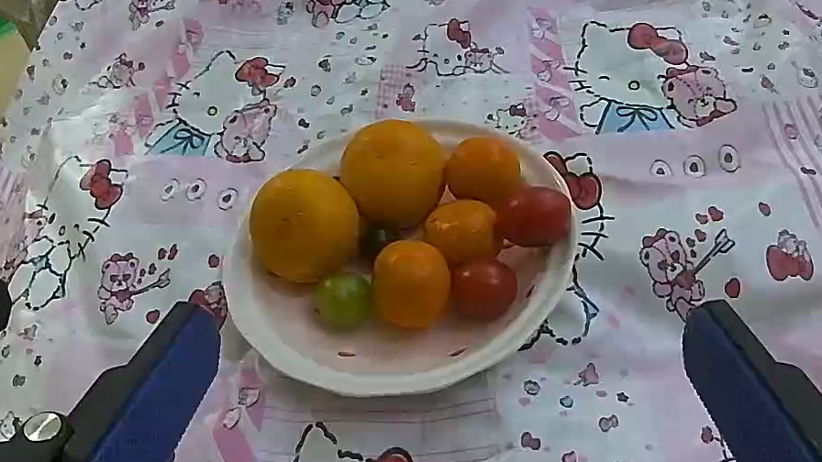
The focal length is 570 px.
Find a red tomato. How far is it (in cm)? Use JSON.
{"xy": [537, 214], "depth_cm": 28.4}
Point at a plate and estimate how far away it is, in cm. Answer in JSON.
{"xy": [369, 362], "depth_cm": 26.6}
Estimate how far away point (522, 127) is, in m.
0.383
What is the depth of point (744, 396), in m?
0.079
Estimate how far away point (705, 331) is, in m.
0.098
